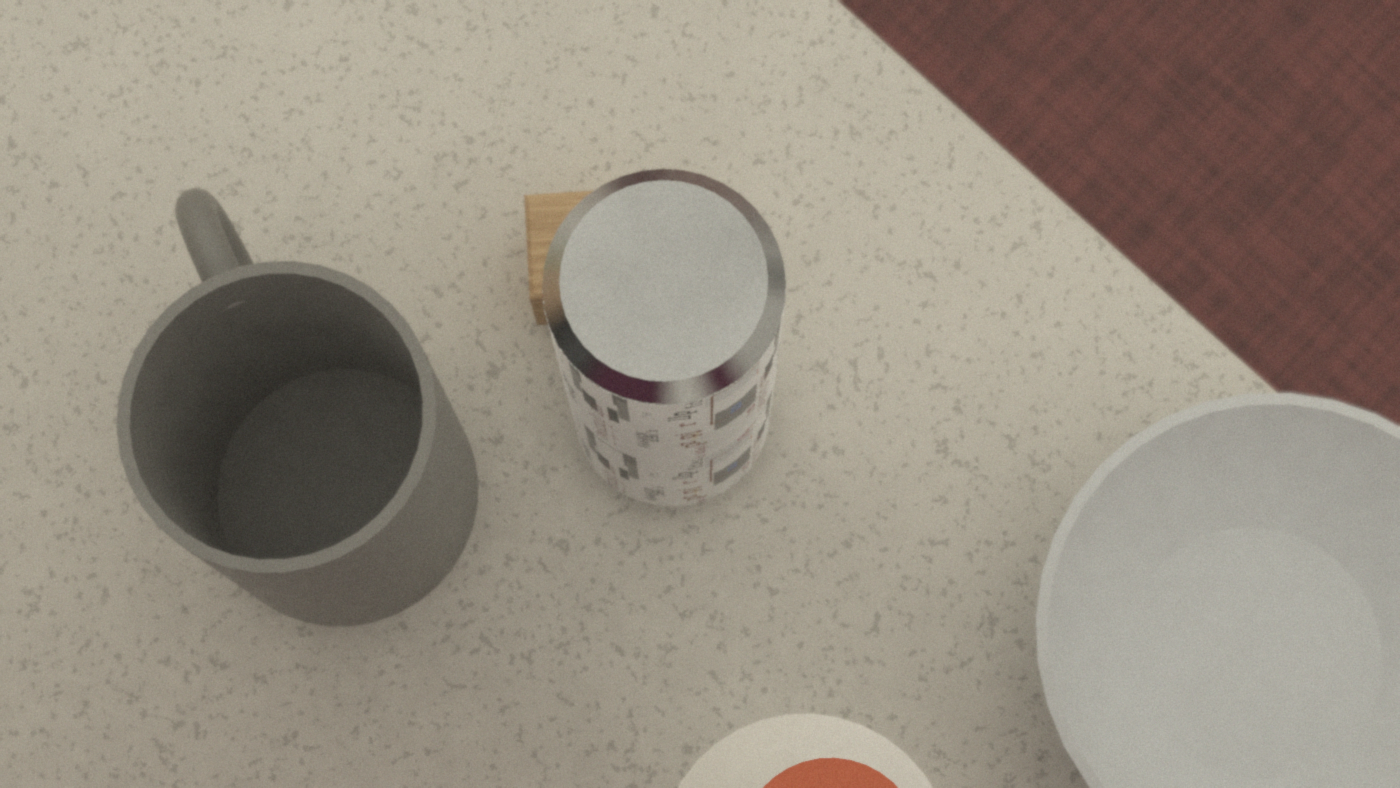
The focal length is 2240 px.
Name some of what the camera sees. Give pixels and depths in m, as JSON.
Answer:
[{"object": "mug", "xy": [295, 434], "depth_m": 0.608}]

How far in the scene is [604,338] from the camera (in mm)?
480

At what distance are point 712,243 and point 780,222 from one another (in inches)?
5.64

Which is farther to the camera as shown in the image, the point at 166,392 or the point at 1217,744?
the point at 1217,744

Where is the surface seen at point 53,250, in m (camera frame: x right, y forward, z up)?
(-0.180, 0.624, 0.040)

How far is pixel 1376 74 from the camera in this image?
53.31 inches

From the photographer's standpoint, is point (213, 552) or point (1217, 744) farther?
point (1217, 744)

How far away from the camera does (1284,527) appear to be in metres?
0.601

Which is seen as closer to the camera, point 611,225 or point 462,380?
point 611,225

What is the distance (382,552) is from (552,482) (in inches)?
3.60

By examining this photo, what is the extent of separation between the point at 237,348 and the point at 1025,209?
220 mm

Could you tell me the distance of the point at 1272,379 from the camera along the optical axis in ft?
4.304

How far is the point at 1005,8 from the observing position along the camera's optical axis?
136.4 centimetres

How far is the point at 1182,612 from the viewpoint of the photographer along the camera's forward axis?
0.597 metres

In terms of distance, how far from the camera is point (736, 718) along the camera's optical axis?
595 mm

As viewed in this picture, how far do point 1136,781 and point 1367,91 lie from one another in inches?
34.58

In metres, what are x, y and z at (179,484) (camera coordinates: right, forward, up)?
(-0.129, 0.557, -0.022)

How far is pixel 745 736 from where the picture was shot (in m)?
0.450
